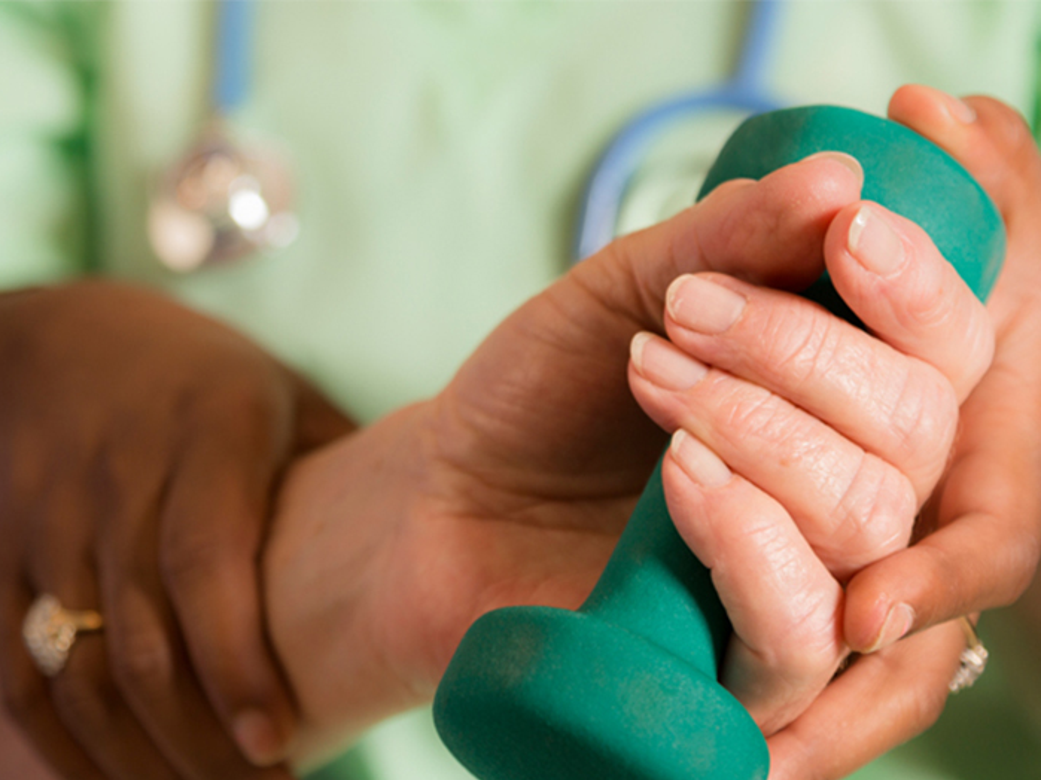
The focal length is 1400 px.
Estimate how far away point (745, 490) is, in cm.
20.0
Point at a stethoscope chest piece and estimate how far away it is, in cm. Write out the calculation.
Pixel: (222, 203)
Endpoints: (152, 244), (288, 164)
Apparent size = √((288 - 152)² + (244 - 164)²) = 158 px
Physical size ≈ 4.2 cm
Depth = focal length × physical size / apparent size = 1400 × 4.2 / 158 = 37.2 cm
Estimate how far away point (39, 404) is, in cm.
37.8
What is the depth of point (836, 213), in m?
0.199
